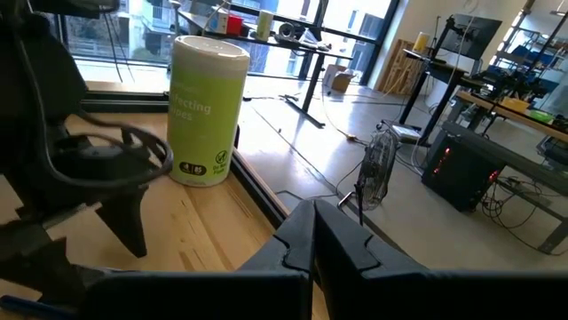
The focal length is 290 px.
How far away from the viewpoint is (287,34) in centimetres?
264.5

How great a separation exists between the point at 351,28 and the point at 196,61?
4769 millimetres

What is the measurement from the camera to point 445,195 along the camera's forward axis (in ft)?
8.28

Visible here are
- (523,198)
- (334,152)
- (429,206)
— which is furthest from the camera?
(523,198)

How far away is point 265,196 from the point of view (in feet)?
1.53

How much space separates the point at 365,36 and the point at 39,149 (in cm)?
524.8

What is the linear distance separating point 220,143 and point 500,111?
2257 mm

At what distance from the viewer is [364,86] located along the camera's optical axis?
5.34 metres

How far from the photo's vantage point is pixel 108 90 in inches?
25.20

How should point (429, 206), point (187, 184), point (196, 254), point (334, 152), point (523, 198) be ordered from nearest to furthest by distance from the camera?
point (196, 254)
point (187, 184)
point (429, 206)
point (334, 152)
point (523, 198)

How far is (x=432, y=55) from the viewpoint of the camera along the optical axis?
2.90m

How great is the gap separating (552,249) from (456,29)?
6.751 feet

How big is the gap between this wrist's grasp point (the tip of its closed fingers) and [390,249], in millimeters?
44

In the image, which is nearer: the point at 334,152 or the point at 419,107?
the point at 334,152

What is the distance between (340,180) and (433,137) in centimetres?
183.2

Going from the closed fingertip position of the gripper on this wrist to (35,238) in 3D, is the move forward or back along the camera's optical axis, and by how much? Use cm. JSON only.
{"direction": "forward", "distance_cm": 9.7}

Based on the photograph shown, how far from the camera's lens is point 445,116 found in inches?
134.90

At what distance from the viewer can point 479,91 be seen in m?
2.53

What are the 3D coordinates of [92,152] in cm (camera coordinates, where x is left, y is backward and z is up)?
(16.9, -24.4, 0.6)

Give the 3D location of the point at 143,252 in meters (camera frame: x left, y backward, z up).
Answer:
(0.164, -0.320, -0.103)

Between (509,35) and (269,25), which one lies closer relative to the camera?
(269,25)

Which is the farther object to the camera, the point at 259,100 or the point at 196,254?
the point at 259,100

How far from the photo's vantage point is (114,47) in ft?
10.03

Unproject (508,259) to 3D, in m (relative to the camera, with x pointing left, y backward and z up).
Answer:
(-1.549, -2.005, -0.699)

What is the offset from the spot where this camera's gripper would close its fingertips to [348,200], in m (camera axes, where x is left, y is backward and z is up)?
(-0.410, -1.944, -0.270)

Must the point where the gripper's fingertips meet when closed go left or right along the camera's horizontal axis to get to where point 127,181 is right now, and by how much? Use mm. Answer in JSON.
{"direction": "left", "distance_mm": 152}

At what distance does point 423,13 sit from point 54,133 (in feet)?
18.48
